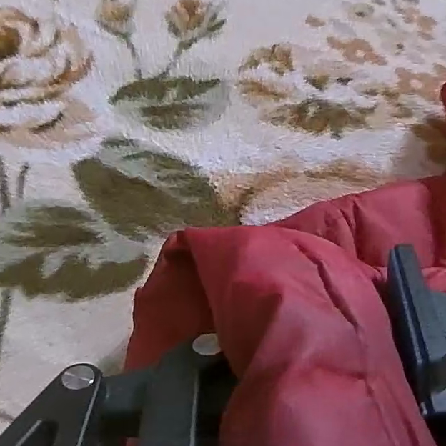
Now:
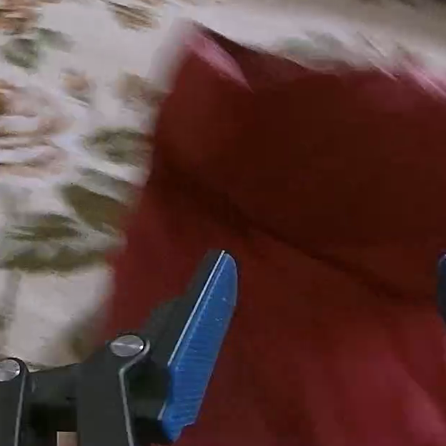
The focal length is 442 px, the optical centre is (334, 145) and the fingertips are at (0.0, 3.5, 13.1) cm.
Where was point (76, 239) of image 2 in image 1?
[90, 246]
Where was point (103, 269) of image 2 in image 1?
[122, 293]
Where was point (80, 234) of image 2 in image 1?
[96, 239]
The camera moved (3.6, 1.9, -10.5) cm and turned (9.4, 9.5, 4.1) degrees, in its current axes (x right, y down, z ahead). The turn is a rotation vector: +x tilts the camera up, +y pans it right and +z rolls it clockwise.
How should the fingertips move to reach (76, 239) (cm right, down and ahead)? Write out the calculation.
Same point in image 1: (90, 246)
Lens distortion: large, but it mostly cancels out here
Without the rotation = (90, 246) rotated by (-9.4, -9.5, -4.1) degrees = (-24, 368)
Parallax in y = 368 − 239 = 129 px
Pixels from centre = 368 − 145 = 223 px
Depth = (focal length × move down − pixels from centre × move ahead) ÷ parallax = (442 × 1.9 − 223 × (-10.5)) ÷ 129 = (839.8 − (-2341.5)) ÷ 129 = 3181.3 ÷ 129 = 24.7 cm
Right of the camera ≈ -16.7 cm
Down from the camera ≈ 6.1 cm
Offset = (right, down, depth) − fingertips = (-16.7, 6.1, 24.7) − (0.0, 3.5, 13.1) = (-16.7, 2.6, 11.6) cm
Between the fingers? no
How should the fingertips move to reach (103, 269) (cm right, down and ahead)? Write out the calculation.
Same point in image 1: (122, 293)
Lens distortion: large, but it mostly cancels out here
Without the rotation = (122, 293) rotated by (-9.4, -9.5, -4.1) degrees = (17, 422)
Parallax in y = 422 − 269 = 153 px
Pixels from centre = 422 − 145 = 277 px
Depth = (focal length × move down − pixels from centre × move ahead) ÷ parallax = (442 × 1.9 − 277 × (-10.5)) ÷ 153 = (839.8 − (-2908.5)) ÷ 153 = 3748.3 ÷ 153 = 24.5 cm
Right of the camera ≈ -14.7 cm
Down from the camera ≈ 7.9 cm
Offset = (right, down, depth) − fingertips = (-14.7, 7.9, 24.5) − (0.0, 3.5, 13.1) = (-14.7, 4.4, 11.4) cm
Between the fingers? no
